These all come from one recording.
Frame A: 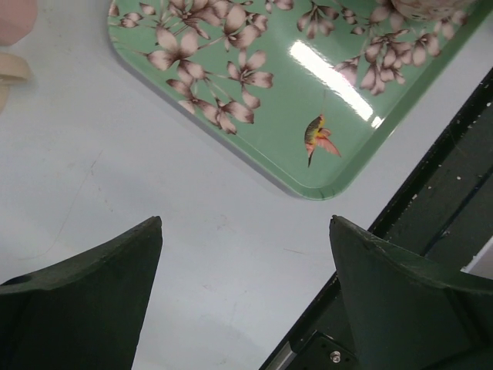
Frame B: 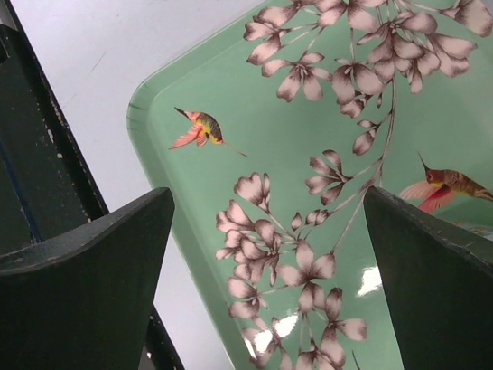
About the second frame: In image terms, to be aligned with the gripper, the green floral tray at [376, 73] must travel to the left.
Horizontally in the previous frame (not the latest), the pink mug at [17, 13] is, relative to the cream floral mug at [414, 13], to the left.
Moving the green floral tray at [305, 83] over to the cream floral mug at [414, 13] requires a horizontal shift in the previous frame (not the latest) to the right.
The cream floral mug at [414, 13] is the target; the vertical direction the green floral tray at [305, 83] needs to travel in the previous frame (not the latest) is up.
